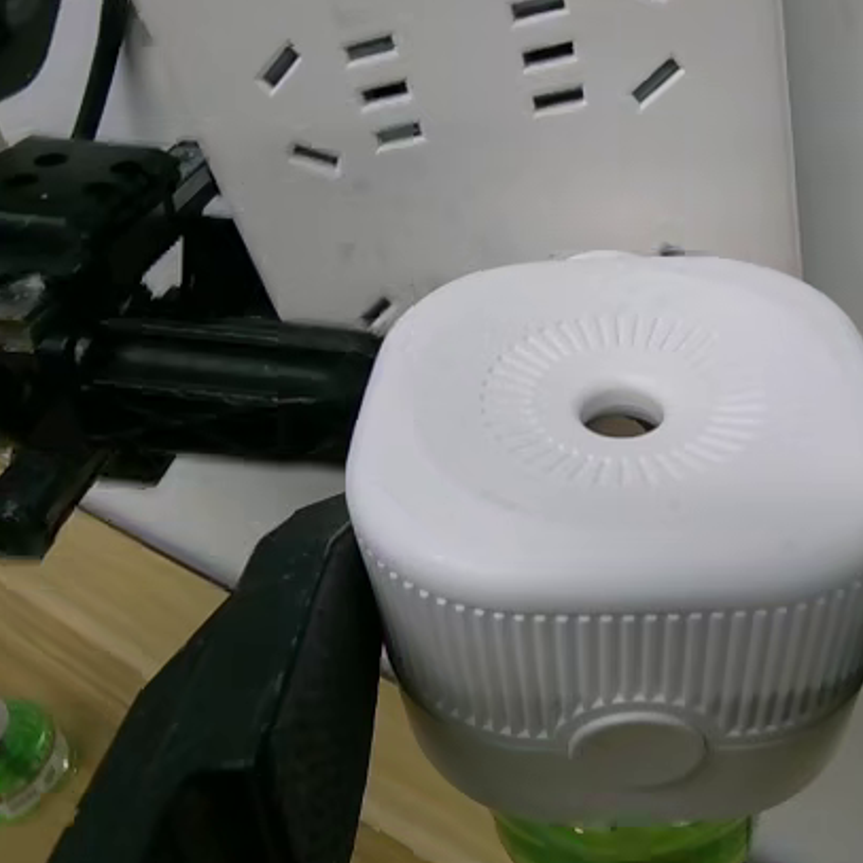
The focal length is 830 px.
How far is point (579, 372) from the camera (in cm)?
9.2
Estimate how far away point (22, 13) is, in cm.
12.4
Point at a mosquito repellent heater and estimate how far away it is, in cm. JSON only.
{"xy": [630, 484], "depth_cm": 7.6}
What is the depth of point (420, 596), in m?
0.07
